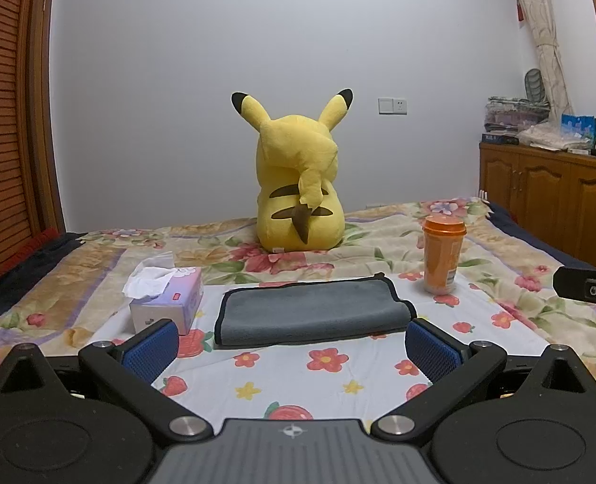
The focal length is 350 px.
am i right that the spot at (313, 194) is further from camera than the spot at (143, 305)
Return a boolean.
True

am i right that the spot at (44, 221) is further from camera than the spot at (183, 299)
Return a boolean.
True

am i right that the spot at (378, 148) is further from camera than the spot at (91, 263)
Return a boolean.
True

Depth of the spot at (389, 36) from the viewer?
1699 millimeters.

